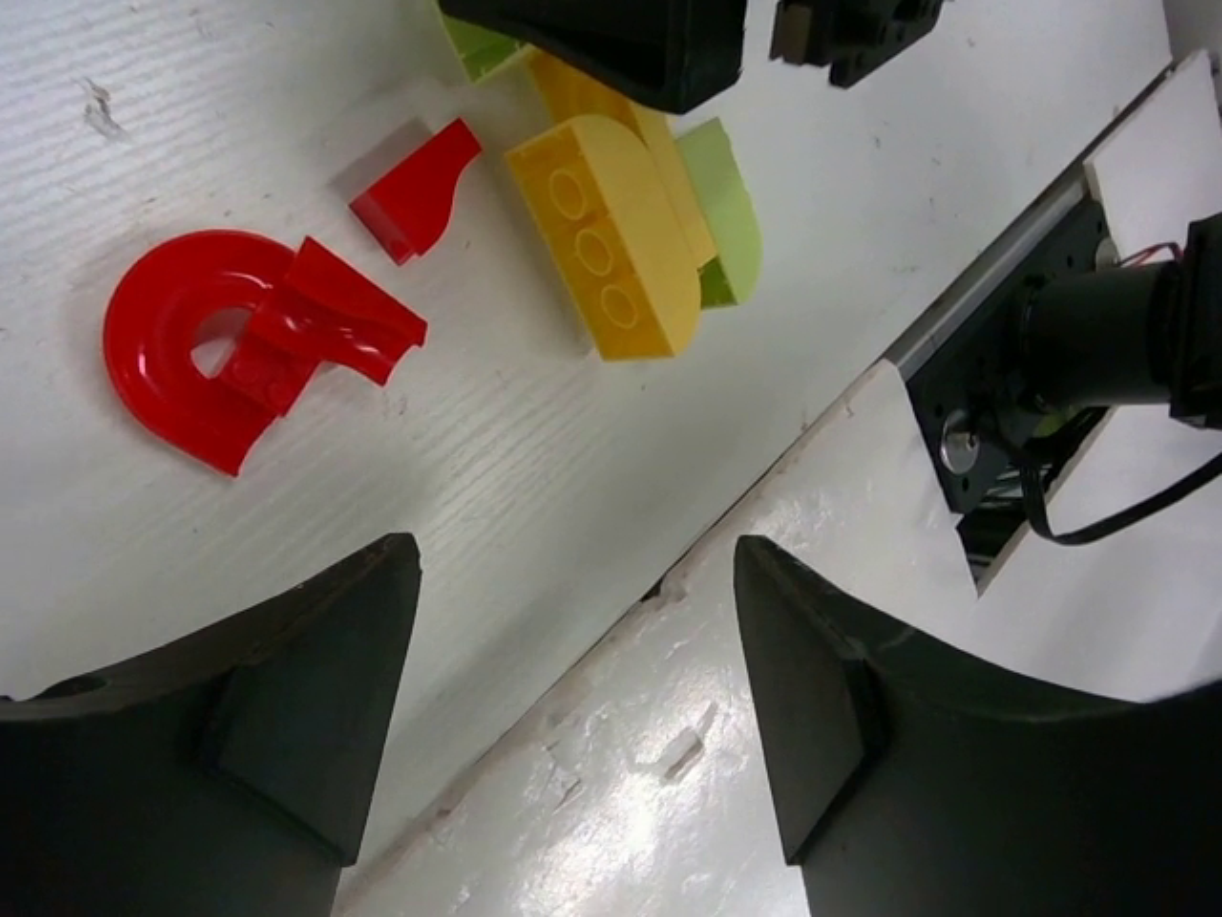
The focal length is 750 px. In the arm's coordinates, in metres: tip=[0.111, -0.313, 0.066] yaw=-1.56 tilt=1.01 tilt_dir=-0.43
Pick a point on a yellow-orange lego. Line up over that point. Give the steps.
Yellow-orange lego: pixel (587, 172)
Spot straight below the gripper: (456, 525)
Gap right in the image ≈ 0.017 m
Gap up in the image ≈ 0.086 m
Image right, in the arm's axes = (cos(yaw), sin(yaw)) = (cos(-1.56), sin(-1.56)) = (0.011, -1.000)
Image up, in the arm's axes = (-sin(yaw), cos(yaw)) = (1.000, 0.011)
Move = gap right × image right + gap up × image up = 0.017 × (0.011, -1.000) + 0.086 × (1.000, 0.011) = (0.086, -0.016) m
Goal = tip + move = (0.111, -0.313) + (0.086, -0.016) = (0.197, -0.329) m
Length of the move = √(0.086² + (-0.016)²) = 0.087 m
Lined up before moving (within 0.02 m)? 0.087 ≥ 0.02, so no
